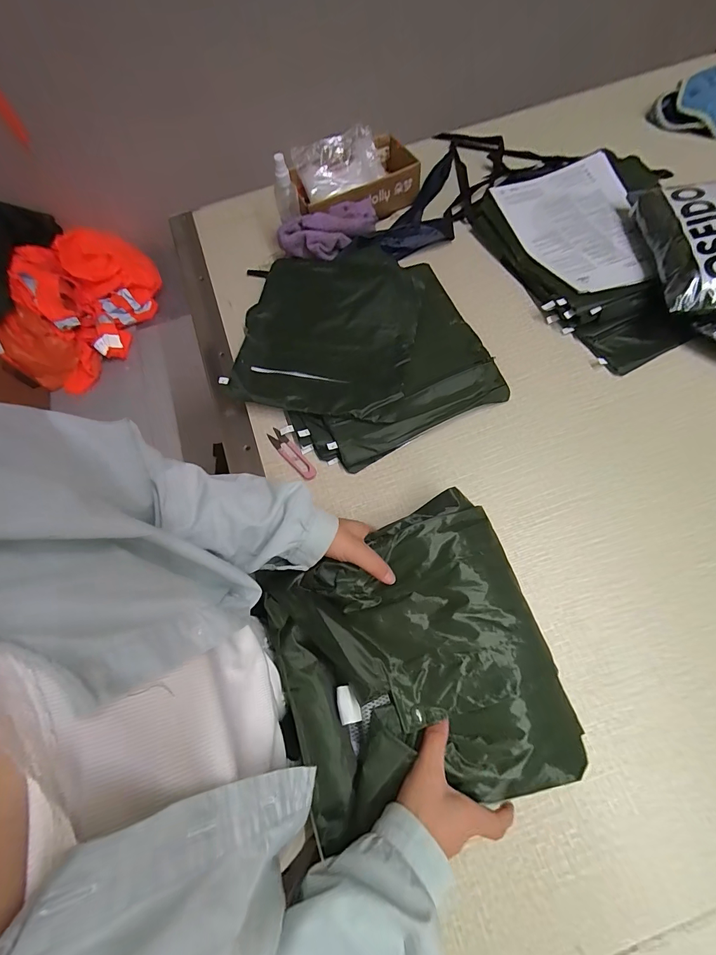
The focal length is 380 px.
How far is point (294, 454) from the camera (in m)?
0.543
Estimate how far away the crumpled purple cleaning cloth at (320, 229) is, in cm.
65.0
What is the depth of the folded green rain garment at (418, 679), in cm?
37.4
